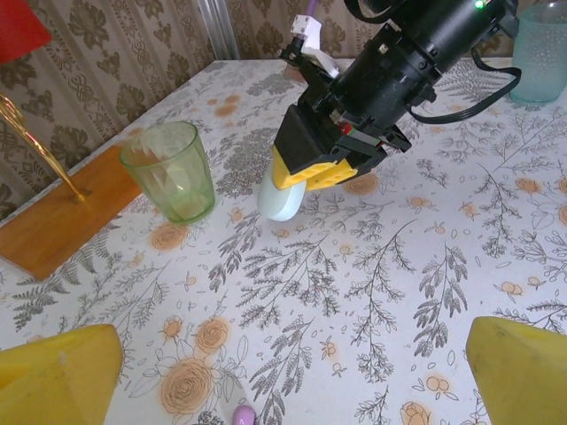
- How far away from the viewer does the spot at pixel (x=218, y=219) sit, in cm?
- approx. 38.8 cm
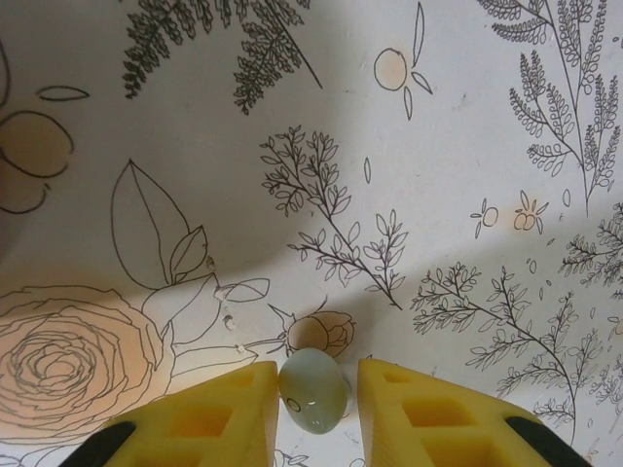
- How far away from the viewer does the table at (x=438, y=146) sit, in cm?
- approx. 9.1 cm
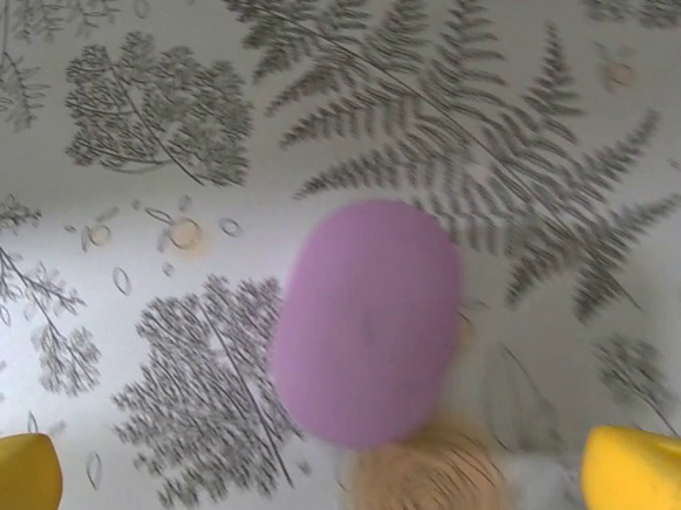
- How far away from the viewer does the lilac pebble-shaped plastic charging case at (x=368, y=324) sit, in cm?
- approx. 11.9 cm
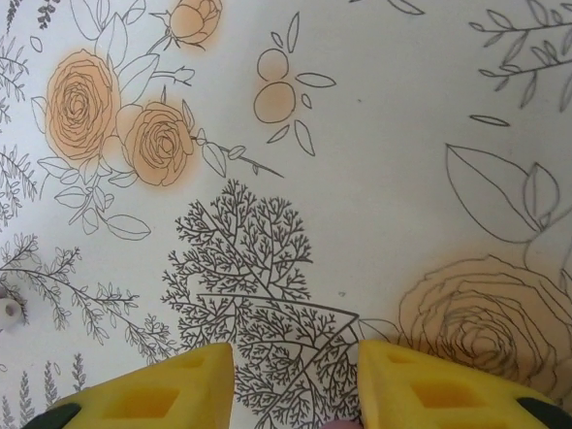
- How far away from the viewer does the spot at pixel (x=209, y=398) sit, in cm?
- approx. 7.0 cm
